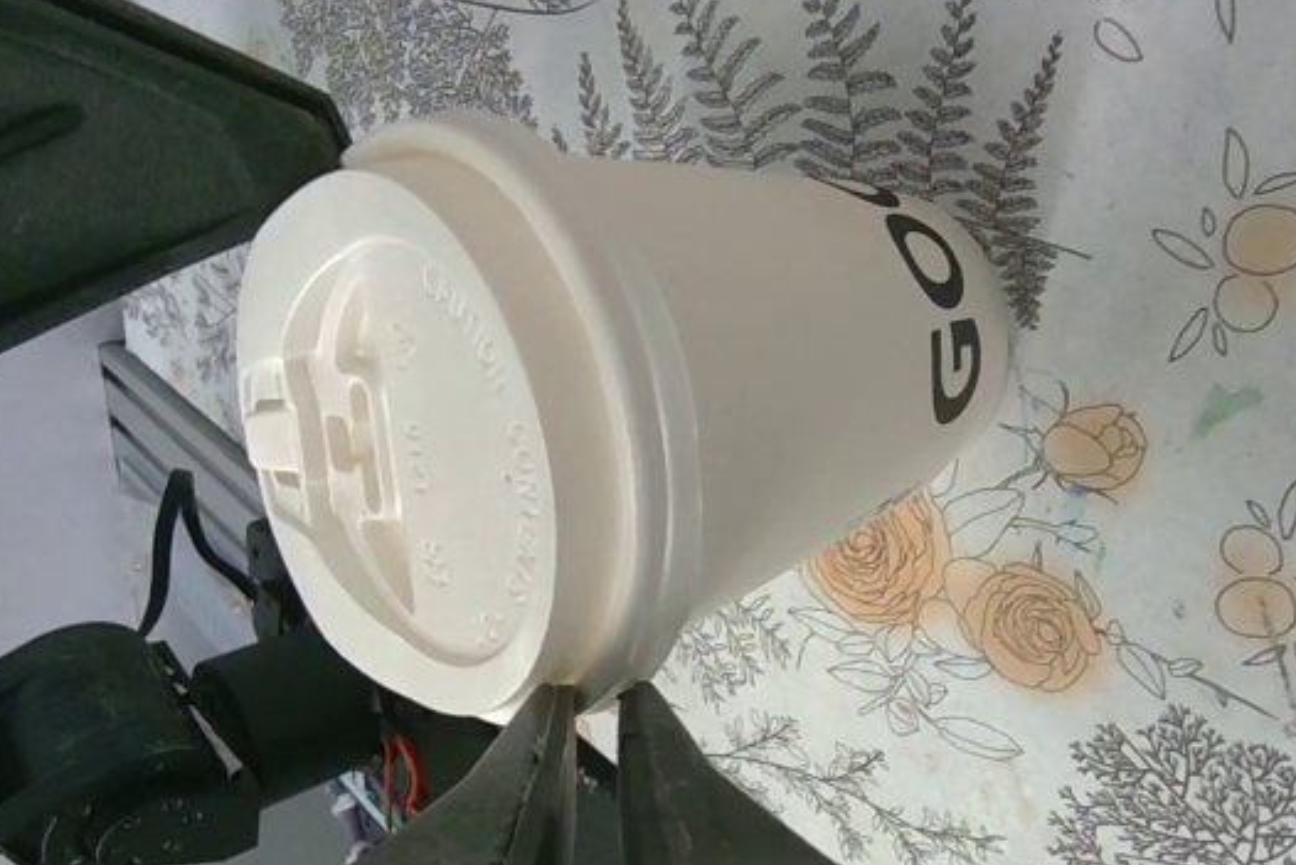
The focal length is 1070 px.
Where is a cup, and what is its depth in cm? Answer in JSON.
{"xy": [612, 370], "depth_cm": 12.4}
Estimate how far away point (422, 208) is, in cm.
12.8
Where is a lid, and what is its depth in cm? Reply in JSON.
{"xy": [400, 447], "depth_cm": 15.0}
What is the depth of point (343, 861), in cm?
53.0
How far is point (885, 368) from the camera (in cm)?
17.2
